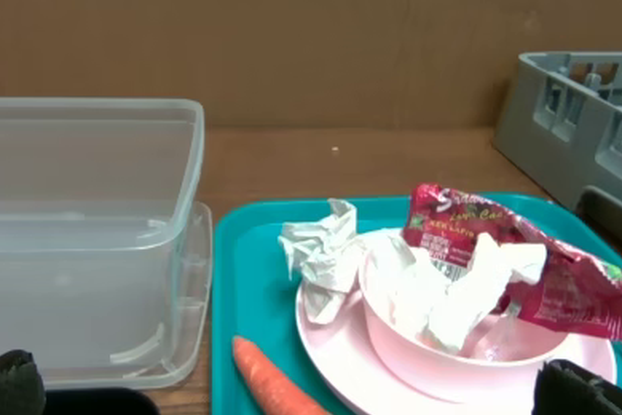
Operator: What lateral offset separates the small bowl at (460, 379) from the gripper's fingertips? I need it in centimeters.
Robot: Right 8.3 centimeters
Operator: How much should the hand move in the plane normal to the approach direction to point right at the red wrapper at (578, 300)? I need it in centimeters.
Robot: Right 14.8 centimeters and down 9.2 centimeters
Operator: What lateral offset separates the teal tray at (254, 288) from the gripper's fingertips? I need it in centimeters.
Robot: Left 2.5 centimeters
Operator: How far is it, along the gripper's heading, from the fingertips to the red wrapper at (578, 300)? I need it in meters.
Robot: 0.143 meters
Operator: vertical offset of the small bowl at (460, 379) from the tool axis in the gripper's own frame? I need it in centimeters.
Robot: Down 11.8 centimeters
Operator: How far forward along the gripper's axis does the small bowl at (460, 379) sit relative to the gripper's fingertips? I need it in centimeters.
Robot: 11.6 centimeters
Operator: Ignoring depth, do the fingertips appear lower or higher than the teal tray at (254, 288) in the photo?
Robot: Lower
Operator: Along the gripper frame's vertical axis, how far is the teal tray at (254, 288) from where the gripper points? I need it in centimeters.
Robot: Down 14.6 centimeters
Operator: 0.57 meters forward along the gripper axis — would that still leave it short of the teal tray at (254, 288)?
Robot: No
